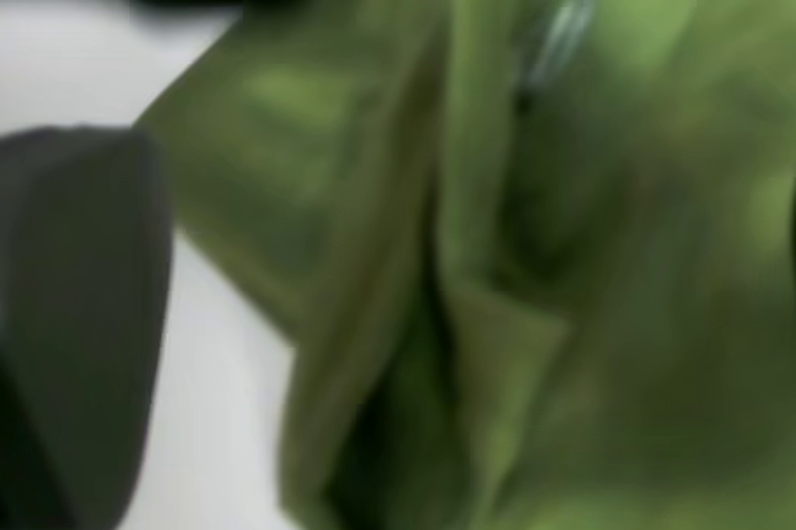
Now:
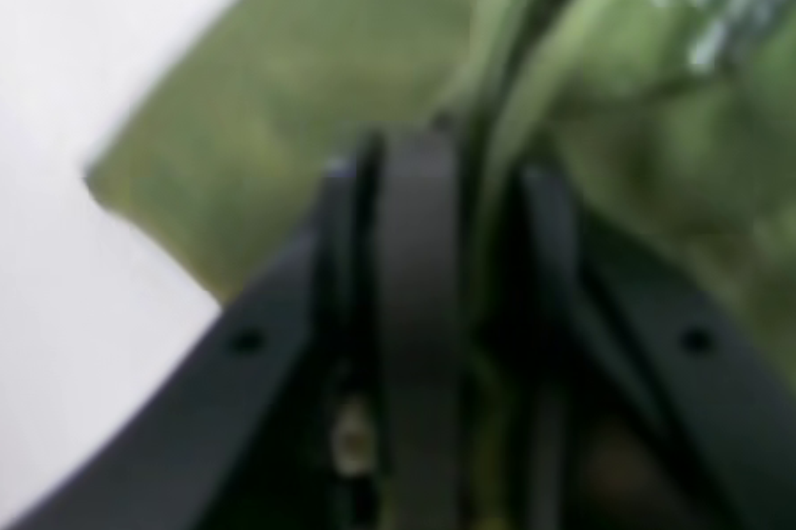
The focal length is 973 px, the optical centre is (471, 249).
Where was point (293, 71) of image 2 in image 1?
[277, 61]
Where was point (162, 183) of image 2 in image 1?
[175, 147]
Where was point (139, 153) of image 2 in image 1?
[158, 128]
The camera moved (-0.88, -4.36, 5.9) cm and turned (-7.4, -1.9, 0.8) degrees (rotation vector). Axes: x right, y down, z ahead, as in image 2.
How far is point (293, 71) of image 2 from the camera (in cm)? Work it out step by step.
Same point in image 1: (277, 61)
Lens distortion: small
Corrected for the turn = (277, 61) rotated by (7.4, 1.9, -0.8) degrees = (301, -69)
Parallax in y = -69 - 71 = -140 px
Pixels from centre = -69 - 249 = -318 px
Depth = (focal length · move down - pixels from centre · move ahead) / parallax = (973 · (-4.36) - (-318) · 5.9) / (-140) = (-4242.28 - (-1876.2)) / (-140) = -2366.08 / (-140) = 16.9 cm
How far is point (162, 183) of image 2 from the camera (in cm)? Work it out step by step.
Same point in image 1: (175, 147)
Lens distortion: small
Corrected for the turn = (175, 147) rotated by (7.4, 1.9, -0.8) degrees = (202, 23)
Parallax in y = 23 - 183 = -160 px
Pixels from centre = 23 - 249 = -226 px
Depth = (focal length · move down - pixels from centre · move ahead) / parallax = (973 · (-4.36) - (-226) · 5.9) / (-160) = (-4242.28 - (-1333.4)) / (-160) = -2908.88 / (-160) = 18.2 cm
